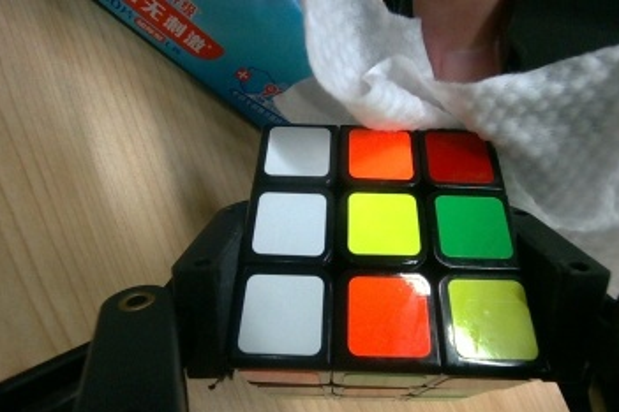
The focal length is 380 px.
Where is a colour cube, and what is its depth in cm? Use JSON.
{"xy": [381, 312], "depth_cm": 7.6}
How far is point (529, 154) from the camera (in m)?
0.104
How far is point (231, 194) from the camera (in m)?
0.182
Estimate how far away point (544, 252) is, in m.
0.075
